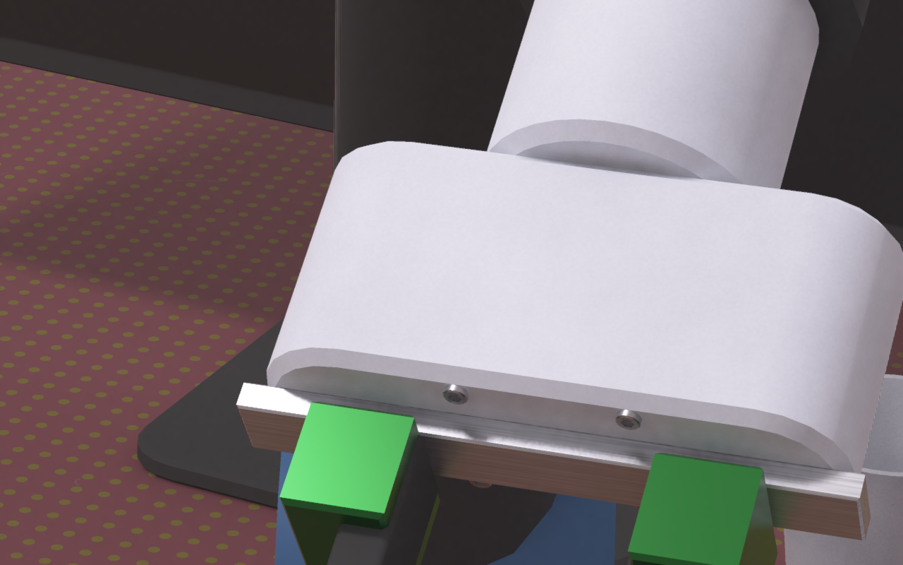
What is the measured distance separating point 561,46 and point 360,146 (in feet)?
1.129

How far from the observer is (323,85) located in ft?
4.929

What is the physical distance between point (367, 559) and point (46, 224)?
1041mm

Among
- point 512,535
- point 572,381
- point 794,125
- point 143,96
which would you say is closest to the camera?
point 572,381

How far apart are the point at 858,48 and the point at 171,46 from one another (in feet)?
0.964

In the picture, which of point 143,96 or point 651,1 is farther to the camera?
point 143,96

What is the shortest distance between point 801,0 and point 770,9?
0.44 inches

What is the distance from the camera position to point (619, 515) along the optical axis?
147.3 centimetres

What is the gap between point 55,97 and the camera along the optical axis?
6.162 feet

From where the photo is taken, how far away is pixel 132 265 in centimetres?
169.6

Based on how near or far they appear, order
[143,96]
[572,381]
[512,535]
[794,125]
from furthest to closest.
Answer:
[143,96], [512,535], [794,125], [572,381]

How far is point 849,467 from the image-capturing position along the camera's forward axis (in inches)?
28.02

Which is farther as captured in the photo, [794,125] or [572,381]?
[794,125]

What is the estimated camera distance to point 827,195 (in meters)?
1.423

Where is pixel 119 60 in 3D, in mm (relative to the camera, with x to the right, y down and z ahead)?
(-135, -90, 1541)

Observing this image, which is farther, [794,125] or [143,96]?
[143,96]

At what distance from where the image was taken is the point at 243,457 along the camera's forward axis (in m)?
1.507

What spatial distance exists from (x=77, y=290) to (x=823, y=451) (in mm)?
992

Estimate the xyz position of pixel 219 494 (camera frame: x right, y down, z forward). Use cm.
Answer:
(-9.2, 8.3, 149.8)

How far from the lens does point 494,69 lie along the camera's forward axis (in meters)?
1.056

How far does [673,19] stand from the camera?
2.454ft

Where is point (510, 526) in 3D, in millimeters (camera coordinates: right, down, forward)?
(18, 76, 1176)
